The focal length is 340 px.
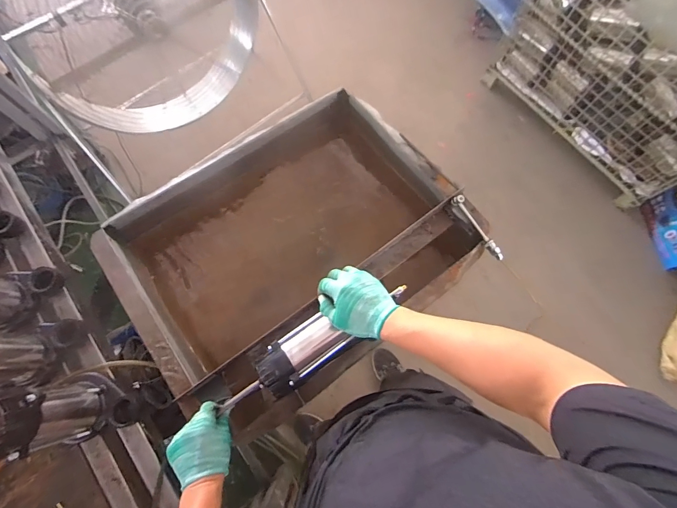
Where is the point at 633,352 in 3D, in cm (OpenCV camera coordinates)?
(121.5, 40.6, 141.9)

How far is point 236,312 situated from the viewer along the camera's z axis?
2.917 ft

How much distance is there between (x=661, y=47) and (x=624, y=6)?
184 millimetres

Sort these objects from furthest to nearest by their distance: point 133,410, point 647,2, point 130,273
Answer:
point 647,2
point 130,273
point 133,410

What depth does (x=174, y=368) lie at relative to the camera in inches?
27.15

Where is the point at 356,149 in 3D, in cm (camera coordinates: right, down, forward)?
(5.2, -30.5, 100.5)

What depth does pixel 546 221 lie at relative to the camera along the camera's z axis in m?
1.673

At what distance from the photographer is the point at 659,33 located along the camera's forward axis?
1139mm

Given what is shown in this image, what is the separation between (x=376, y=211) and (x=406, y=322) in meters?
0.493

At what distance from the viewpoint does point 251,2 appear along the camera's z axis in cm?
126.6

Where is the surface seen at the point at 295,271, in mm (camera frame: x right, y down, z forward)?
(-116, 47, 941)

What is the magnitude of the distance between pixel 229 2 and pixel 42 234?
1024 mm

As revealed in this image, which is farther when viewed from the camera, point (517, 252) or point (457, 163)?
point (457, 163)

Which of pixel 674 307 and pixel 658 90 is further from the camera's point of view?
pixel 674 307

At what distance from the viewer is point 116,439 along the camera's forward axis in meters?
0.649

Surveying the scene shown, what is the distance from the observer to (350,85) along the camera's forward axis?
185.4cm

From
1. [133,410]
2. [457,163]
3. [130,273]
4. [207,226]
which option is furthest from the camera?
[457,163]

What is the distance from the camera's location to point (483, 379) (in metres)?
0.434

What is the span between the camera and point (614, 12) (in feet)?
3.939

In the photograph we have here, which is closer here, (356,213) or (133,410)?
(133,410)

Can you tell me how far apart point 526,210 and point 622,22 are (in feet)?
2.552

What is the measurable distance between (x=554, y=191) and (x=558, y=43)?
2.102 feet

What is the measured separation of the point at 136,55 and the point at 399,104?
1.232m
